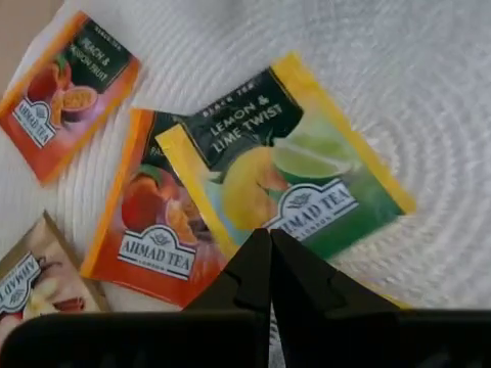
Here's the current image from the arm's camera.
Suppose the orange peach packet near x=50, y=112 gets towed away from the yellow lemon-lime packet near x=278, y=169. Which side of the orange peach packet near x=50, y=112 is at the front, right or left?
left

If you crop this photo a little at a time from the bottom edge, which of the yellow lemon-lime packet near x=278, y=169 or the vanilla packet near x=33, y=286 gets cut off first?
the vanilla packet

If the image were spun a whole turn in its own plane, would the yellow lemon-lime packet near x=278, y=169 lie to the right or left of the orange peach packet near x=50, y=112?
right

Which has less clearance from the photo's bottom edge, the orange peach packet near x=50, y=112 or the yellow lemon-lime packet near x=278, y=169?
the yellow lemon-lime packet

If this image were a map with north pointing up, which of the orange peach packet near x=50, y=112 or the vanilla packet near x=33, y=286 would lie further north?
the orange peach packet

